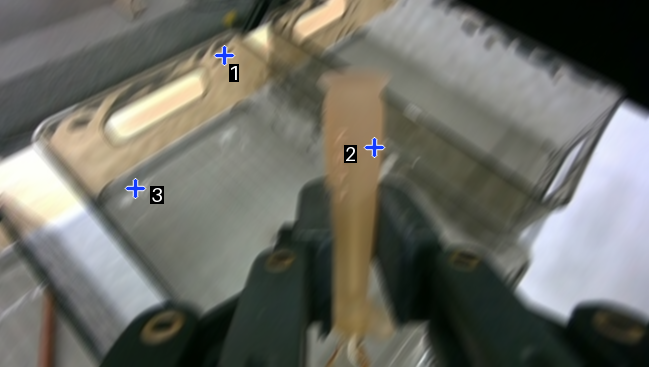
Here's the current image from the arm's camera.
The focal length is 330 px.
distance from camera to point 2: 8 cm
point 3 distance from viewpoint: 26 cm
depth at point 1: 27 cm
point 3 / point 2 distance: 25 cm
